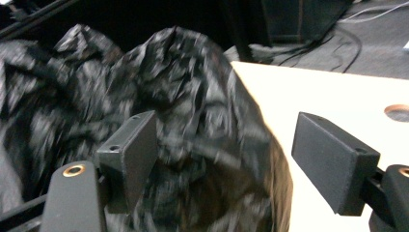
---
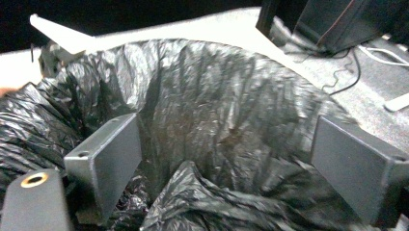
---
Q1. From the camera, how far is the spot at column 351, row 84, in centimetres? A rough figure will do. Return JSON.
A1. {"value_cm": 141}

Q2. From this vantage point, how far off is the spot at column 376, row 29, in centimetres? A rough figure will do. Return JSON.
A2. {"value_cm": 157}

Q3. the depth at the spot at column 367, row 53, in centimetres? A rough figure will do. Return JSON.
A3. {"value_cm": 162}

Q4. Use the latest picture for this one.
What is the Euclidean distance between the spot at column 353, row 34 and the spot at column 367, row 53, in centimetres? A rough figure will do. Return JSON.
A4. {"value_cm": 30}

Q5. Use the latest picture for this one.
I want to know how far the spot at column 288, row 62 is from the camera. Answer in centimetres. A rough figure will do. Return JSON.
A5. {"value_cm": 61}

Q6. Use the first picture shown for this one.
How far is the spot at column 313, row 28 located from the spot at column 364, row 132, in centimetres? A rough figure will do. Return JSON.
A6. {"value_cm": 132}

